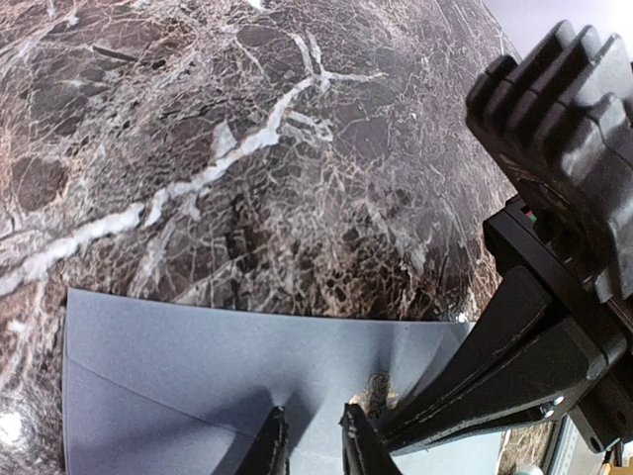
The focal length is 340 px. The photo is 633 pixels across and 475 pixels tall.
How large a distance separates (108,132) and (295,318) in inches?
3.24

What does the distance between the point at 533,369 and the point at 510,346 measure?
1.1 cm

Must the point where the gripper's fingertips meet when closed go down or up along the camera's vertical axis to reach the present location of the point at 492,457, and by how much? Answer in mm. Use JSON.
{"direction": "down", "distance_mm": 81}

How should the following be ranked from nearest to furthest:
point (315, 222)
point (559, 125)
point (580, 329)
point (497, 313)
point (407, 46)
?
point (559, 125)
point (580, 329)
point (497, 313)
point (315, 222)
point (407, 46)

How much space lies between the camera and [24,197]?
0.069 meters

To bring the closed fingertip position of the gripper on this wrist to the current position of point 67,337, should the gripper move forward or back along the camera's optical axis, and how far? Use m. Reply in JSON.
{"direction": "back", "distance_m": 0.022}

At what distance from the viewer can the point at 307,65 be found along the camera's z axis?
132 millimetres

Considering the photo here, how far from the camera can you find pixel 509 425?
102 mm

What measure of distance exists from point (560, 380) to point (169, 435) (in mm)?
110

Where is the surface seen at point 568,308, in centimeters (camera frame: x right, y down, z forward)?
(7.7, 2.1, 7.9)

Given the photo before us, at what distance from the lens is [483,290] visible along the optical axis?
0.173 m

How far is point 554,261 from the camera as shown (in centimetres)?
9.1

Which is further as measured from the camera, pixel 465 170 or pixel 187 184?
pixel 465 170

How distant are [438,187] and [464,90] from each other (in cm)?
10.5

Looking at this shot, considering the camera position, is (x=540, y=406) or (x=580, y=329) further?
(x=540, y=406)

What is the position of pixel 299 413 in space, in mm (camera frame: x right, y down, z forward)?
(-3, 56, 100)

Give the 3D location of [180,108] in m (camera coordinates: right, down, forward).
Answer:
(-0.041, -0.042, 0.099)

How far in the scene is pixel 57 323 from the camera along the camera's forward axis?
69 millimetres

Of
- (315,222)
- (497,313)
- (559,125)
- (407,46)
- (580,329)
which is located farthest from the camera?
(407,46)

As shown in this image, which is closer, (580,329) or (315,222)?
(580,329)

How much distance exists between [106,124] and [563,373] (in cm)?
15.0

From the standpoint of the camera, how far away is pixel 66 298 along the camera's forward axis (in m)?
0.072

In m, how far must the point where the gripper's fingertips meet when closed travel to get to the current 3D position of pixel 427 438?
0.039

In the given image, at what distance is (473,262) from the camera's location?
172mm

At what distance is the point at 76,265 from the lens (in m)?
0.075

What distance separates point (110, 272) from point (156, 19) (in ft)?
0.300

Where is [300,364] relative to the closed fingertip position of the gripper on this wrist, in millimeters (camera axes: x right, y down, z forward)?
(-5, -14, 12)
